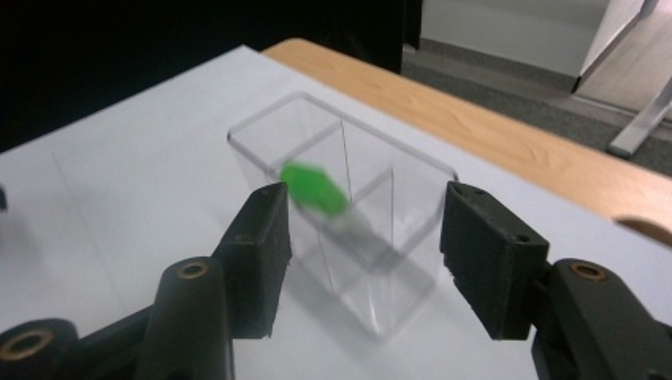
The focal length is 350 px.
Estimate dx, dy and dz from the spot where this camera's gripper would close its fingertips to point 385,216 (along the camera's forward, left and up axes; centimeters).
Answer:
(11.2, -2.4, -1.1)

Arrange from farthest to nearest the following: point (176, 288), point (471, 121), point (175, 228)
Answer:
point (471, 121) > point (175, 228) > point (176, 288)

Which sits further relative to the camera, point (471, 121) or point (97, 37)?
point (97, 37)

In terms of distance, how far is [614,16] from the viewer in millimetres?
1341

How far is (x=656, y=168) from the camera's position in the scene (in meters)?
1.105

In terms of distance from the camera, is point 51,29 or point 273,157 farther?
point 51,29

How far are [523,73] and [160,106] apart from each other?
1.581 metres

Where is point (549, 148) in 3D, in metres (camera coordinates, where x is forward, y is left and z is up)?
(0.339, -0.212, 0.041)

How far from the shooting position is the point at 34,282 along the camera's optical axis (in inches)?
10.86

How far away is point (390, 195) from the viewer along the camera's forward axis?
0.212 m

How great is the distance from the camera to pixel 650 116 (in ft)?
3.985

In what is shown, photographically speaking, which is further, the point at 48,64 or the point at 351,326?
the point at 48,64

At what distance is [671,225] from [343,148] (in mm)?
261

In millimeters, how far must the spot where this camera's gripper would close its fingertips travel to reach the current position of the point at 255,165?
96

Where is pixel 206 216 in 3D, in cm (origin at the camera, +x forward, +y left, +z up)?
(30.5, 11.4, -2.4)

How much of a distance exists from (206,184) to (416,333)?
232 mm

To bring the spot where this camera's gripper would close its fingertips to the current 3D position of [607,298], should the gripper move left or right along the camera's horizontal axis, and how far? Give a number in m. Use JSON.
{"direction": "right", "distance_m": 0.037}

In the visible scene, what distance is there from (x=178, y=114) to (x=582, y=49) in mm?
1524

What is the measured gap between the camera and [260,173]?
7.52 inches

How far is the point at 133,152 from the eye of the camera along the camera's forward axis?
1.249 ft

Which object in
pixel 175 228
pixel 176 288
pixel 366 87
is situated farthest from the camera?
pixel 366 87

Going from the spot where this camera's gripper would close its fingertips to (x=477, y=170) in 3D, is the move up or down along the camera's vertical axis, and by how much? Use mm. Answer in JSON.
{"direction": "up", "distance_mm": 24}

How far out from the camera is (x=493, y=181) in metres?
0.292

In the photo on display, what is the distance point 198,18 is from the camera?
38.28 inches

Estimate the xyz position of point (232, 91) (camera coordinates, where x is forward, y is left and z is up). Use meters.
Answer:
(0.451, 0.135, 0.129)

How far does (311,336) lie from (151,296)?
0.421 feet

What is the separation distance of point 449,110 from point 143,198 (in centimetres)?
34.3
